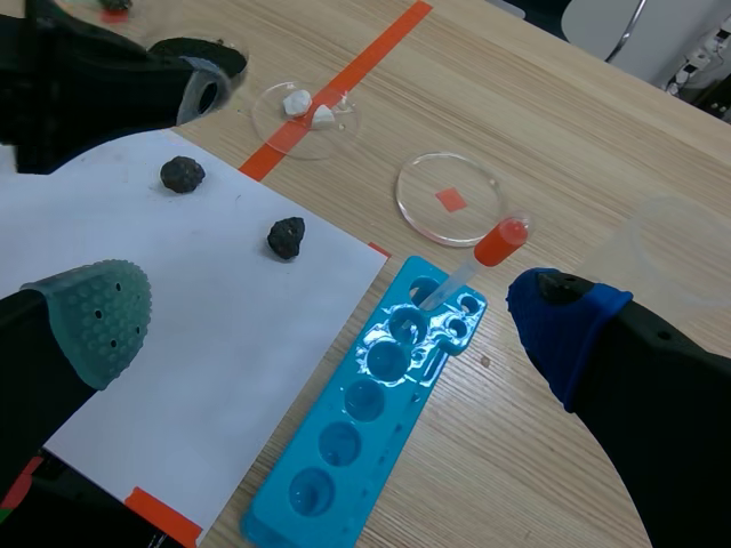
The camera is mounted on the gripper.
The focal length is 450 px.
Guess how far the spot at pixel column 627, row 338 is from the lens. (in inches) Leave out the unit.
3
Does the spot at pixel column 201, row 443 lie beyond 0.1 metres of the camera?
Yep.
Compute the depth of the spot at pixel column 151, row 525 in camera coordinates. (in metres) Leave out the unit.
0.23
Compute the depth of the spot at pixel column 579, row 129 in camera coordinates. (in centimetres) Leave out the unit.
45
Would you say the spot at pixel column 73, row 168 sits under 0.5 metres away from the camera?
Yep.
